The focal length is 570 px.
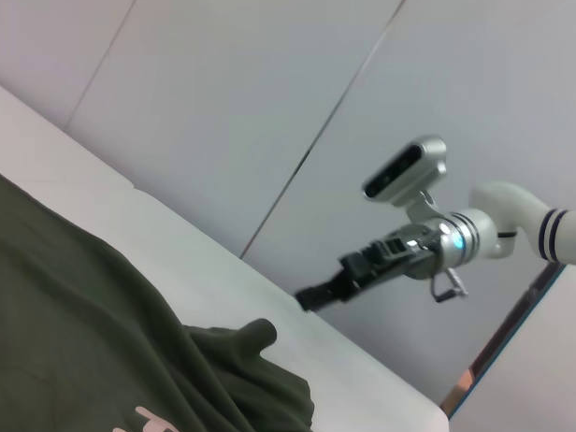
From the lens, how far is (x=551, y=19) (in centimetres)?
81.0

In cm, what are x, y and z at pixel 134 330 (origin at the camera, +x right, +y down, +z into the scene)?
(-12.4, 9.3, 46.0)

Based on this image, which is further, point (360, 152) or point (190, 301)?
point (360, 152)

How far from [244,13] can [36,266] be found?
57.6cm

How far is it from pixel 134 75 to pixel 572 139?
0.68 meters

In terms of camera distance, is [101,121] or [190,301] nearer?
[190,301]

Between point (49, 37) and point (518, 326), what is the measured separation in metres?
2.06

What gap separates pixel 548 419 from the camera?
2267 mm

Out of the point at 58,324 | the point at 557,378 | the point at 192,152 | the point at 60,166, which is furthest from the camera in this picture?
the point at 557,378

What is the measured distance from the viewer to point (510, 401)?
2.31 meters

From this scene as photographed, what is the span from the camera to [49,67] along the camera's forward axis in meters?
0.98

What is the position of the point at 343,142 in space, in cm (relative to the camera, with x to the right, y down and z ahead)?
(8.6, -11.3, 88.0)

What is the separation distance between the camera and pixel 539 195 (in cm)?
82.3

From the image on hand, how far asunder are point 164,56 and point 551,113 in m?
0.60

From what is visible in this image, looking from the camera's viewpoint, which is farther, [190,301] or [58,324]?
[190,301]

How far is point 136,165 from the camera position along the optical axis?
0.95m

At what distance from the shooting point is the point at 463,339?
858mm

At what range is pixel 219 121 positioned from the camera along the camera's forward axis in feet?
3.02

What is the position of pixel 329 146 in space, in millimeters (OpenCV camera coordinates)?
(65, -108, 885)

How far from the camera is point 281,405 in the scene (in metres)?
0.49

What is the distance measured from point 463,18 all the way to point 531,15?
0.09 m

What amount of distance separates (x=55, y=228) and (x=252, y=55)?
0.46 metres

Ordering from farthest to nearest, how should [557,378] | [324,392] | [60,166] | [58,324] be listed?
[557,378] → [60,166] → [324,392] → [58,324]
